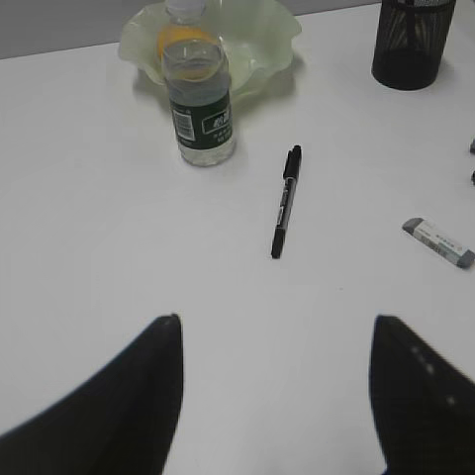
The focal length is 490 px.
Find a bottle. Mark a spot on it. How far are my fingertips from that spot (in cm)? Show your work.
Where the fingertips would meet: at (275, 363), depth ≈ 12.0 cm
Bottle: at (195, 64), depth ≈ 42.5 cm
Forward = object depth - fingertip depth = 42.5 - 12.0 = 30.5 cm
Right of the fingertips ≈ -6.3 cm
Down from the fingertips ≈ -17.0 cm
Straight-line distance = √(forward² + right² + down²) = √(30.5² + (-6.3)² + (-17.0)²) = 35.5 cm
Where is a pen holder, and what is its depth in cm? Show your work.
Position in the image: (413, 32)
Opposite edges: (377, 37), (444, 47)
Span in pixels = √((444 - 377)² + (47 - 37)²) = 68 px
Actual span ≈ 7.3 cm
Distance from the camera = focal length × actual span / span in pixels = 490 × 7.3 / 68 = 52.6 cm
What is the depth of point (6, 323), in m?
0.39
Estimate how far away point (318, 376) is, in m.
0.35
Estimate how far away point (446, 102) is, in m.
0.55
